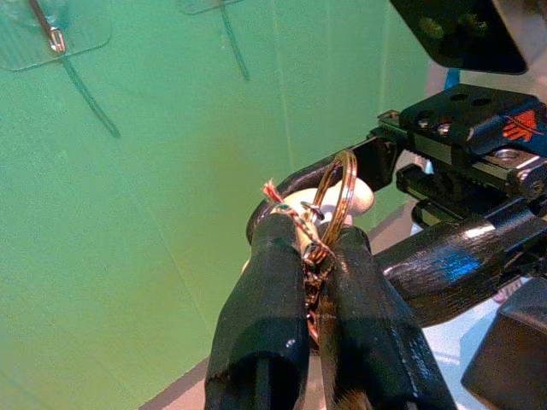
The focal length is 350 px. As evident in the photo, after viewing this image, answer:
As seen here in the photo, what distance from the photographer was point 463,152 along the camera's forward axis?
10.7cm

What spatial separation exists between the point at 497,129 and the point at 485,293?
0.049 metres

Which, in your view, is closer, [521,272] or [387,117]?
[521,272]

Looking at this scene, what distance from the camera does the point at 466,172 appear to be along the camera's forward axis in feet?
0.374

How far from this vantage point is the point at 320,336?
0.077 m

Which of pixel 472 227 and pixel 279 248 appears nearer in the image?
pixel 279 248

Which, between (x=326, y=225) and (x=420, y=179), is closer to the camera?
(x=326, y=225)

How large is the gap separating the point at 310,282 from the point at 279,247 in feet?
0.035

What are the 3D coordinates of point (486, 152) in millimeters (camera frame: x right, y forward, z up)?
(64, 106, 16)

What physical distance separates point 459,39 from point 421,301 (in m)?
0.075

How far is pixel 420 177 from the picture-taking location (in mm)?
145

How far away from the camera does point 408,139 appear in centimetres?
13.3

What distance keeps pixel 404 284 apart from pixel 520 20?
0.072 meters

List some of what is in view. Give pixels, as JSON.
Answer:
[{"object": "keys", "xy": [329, 206]}]

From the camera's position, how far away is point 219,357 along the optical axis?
6.2 centimetres

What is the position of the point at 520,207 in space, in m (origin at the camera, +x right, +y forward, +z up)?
(0.071, 0.101, -0.001)

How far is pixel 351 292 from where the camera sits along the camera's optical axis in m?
0.068

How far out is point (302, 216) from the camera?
9.7 cm
